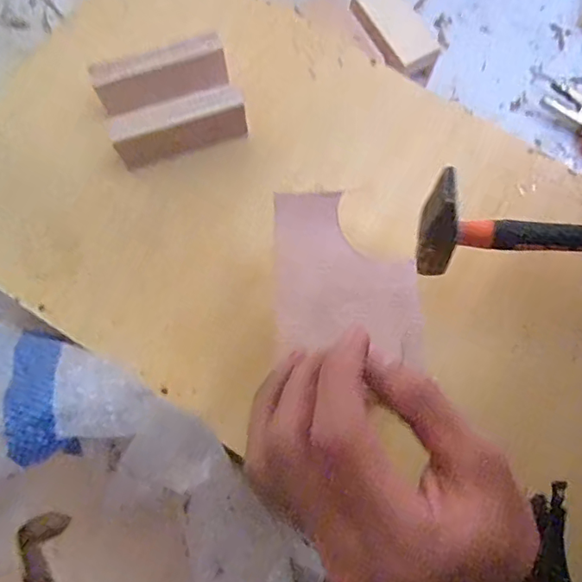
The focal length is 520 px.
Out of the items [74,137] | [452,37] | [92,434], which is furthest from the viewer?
[452,37]

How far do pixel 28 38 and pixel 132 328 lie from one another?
39.4cm

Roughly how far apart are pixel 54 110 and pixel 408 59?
306mm

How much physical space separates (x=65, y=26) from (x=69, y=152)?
11.6cm

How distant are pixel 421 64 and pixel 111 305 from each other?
0.35 m

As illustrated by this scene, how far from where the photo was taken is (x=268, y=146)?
384 mm

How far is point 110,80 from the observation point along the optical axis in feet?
1.15

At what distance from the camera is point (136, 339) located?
1.142 feet

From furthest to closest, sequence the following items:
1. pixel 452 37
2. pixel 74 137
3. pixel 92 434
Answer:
1. pixel 452 37
2. pixel 74 137
3. pixel 92 434

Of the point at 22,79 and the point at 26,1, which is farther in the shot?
the point at 26,1

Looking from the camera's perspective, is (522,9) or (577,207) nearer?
(577,207)

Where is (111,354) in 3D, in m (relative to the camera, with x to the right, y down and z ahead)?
(-0.118, 0.042, 0.345)

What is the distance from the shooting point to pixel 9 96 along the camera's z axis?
1.334ft

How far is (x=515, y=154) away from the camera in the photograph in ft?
1.26

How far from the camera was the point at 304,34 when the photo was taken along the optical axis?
405 mm

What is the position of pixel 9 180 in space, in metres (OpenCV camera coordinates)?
(-0.203, -0.079, 0.376)

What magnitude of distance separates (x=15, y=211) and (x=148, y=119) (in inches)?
4.70

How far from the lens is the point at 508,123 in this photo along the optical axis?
0.54 m

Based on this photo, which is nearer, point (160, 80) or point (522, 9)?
point (160, 80)

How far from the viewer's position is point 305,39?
403 millimetres

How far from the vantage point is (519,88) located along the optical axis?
53.7cm

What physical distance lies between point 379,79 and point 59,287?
0.28 metres

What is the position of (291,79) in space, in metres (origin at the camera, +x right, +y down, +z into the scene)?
(0.000, -0.164, 0.398)
